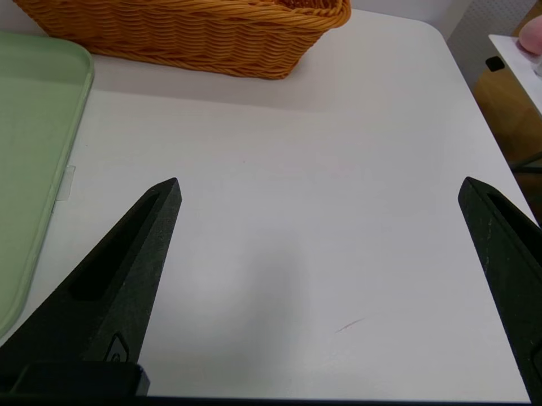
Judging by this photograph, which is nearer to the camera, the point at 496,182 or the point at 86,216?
the point at 86,216

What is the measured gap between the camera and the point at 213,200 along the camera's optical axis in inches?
11.00

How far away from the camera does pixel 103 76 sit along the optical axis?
13.12 inches

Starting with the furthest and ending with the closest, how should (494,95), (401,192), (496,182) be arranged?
(494,95), (496,182), (401,192)

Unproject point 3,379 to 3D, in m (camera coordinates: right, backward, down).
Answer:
(-0.046, -0.065, 0.030)

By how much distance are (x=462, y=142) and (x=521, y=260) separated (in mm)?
324

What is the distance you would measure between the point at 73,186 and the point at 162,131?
0.269ft

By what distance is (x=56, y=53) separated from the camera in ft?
1.08

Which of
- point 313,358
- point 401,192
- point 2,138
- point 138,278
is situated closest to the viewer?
point 138,278

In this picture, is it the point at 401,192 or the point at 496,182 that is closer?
the point at 401,192

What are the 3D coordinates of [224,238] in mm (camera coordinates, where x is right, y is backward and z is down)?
(-32, -263, 25)

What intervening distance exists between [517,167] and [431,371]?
153.9 centimetres

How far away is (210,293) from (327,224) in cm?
10.4

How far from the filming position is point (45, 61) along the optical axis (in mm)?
324

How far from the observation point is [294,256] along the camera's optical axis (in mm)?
265

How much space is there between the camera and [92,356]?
71 mm

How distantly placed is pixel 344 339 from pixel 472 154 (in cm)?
24.6

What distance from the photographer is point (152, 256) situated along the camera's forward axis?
10.5 cm

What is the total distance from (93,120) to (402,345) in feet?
0.95

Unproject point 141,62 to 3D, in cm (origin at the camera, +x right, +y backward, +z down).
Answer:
(-12.2, -35.2, -13.2)

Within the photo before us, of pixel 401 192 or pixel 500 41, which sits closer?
pixel 401 192

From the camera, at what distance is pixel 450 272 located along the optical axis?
0.917ft

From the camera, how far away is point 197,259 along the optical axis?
9.84 inches
